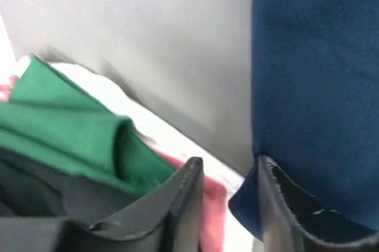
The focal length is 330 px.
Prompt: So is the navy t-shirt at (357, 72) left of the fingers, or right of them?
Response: Looks like right.

